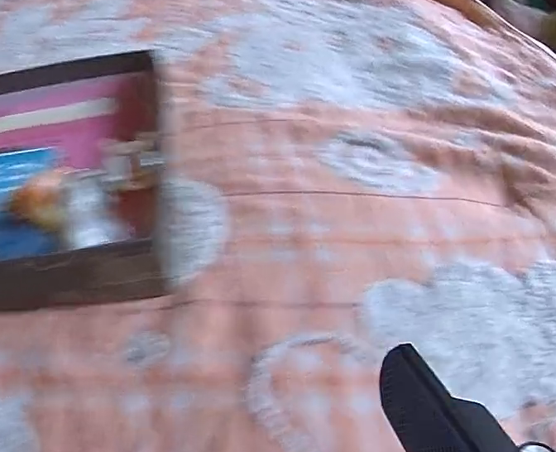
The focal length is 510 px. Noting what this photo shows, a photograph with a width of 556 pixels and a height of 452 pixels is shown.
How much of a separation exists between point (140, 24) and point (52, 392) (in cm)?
45.4

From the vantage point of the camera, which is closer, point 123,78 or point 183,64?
point 123,78

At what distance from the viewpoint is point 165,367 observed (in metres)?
0.218

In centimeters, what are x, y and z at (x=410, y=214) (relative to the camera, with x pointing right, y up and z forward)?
(7.7, 0.6, 28.7)

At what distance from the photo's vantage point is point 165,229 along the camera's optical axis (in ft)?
0.753

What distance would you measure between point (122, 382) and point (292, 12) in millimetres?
466

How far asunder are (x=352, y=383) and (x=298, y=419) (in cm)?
2.9

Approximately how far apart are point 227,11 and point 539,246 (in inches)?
17.26

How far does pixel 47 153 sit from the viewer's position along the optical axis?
0.336 metres

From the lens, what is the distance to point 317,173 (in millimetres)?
312

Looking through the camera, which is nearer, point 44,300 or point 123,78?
point 44,300

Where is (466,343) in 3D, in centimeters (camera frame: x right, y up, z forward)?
(9.2, -5.5, 22.8)

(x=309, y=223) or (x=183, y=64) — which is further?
(x=183, y=64)

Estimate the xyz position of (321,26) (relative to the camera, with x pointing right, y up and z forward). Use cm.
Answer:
(5.2, 21.0, 51.1)

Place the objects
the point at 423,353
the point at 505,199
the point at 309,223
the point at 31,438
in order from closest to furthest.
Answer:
1. the point at 31,438
2. the point at 423,353
3. the point at 309,223
4. the point at 505,199

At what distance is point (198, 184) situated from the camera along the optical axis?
12.07 inches

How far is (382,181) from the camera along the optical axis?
30.8 cm

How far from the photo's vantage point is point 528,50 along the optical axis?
44.8 centimetres

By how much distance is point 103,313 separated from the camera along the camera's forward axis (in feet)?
0.785

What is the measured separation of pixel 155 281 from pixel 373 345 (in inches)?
4.24

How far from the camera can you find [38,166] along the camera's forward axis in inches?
12.65

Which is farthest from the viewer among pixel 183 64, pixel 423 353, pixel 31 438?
pixel 183 64

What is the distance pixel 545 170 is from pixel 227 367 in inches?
9.75
